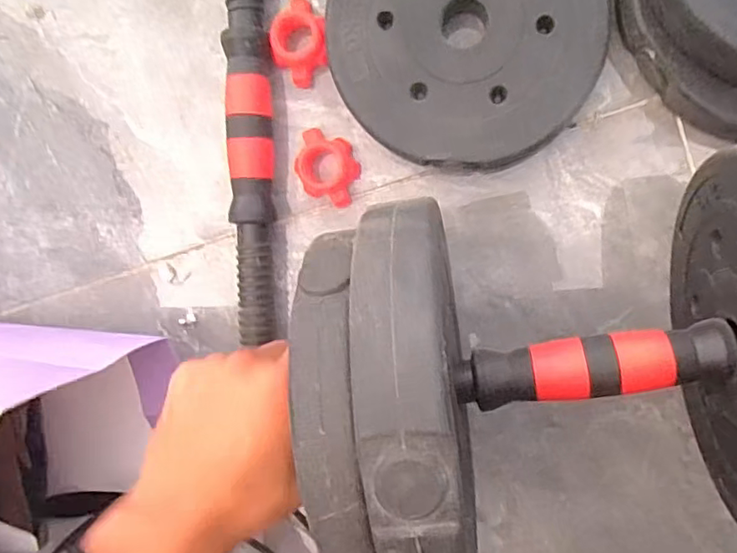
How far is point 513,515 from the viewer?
408mm

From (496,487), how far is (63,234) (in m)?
0.368

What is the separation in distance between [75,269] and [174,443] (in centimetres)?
22.1

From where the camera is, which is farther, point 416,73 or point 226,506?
point 416,73

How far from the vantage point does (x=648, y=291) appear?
37.7 cm

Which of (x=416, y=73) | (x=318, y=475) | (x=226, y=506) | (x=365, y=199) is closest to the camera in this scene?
(x=318, y=475)

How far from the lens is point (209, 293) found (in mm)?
435

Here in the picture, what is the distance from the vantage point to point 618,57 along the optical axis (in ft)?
1.208

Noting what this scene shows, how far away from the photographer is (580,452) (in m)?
0.397

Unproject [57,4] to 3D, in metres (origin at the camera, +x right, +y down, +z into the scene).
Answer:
(-0.226, -0.198, 0.438)

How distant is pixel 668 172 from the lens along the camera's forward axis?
1.218 ft

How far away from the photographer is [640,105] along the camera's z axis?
370mm

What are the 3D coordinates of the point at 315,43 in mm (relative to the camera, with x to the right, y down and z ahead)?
(-35, -155, 393)

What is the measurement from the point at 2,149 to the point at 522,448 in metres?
0.442

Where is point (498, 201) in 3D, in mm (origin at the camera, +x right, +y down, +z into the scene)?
(88, -50, 392)

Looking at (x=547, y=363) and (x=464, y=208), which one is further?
(x=464, y=208)

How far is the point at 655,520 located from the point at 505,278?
0.631 feet

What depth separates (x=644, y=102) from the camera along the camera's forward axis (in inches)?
14.54

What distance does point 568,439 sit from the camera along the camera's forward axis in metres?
0.399

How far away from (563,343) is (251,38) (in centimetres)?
27.4

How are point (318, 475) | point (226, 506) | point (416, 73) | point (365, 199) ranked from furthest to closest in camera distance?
point (365, 199) > point (416, 73) > point (226, 506) > point (318, 475)

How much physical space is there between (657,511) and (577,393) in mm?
170

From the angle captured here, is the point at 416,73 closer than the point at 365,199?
Yes
